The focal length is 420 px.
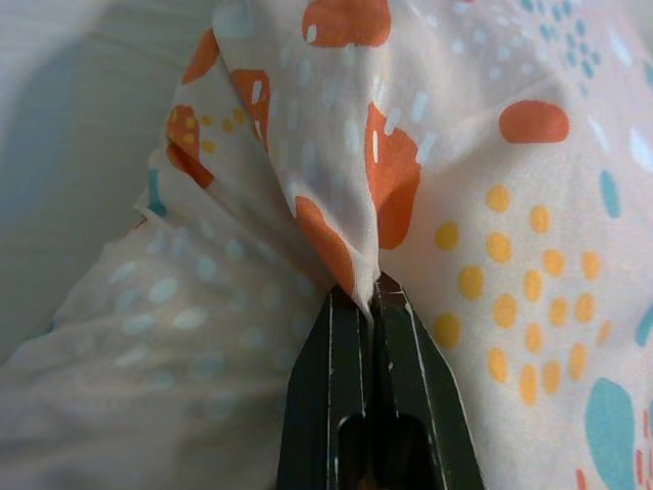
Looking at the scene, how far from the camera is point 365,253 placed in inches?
3.37

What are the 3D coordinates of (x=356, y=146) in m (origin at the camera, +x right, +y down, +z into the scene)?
(0.006, -0.022, 0.093)

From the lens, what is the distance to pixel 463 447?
0.061 meters

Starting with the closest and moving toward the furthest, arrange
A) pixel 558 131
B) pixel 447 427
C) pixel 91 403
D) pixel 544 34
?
pixel 447 427 → pixel 91 403 → pixel 558 131 → pixel 544 34

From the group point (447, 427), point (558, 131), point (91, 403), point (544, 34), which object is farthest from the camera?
point (544, 34)

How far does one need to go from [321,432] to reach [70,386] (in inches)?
2.42

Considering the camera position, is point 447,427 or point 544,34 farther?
point 544,34

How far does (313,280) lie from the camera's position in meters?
0.099

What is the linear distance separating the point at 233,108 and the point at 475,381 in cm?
9.4

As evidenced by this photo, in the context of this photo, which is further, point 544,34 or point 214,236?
point 544,34

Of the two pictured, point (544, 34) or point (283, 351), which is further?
point (544, 34)

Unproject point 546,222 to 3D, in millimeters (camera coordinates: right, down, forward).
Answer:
(54, -5, 103)

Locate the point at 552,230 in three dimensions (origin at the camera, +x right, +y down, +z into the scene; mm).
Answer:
(55, -3, 103)

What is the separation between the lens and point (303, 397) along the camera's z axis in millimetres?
68

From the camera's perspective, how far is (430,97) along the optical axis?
0.352ft

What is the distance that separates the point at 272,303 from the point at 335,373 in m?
0.033

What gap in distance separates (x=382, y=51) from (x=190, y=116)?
0.063 meters

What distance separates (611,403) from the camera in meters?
0.103

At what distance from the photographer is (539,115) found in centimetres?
11.3

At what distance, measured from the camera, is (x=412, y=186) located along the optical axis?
104 millimetres

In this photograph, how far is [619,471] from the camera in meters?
0.097

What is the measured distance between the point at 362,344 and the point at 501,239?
4.3 centimetres
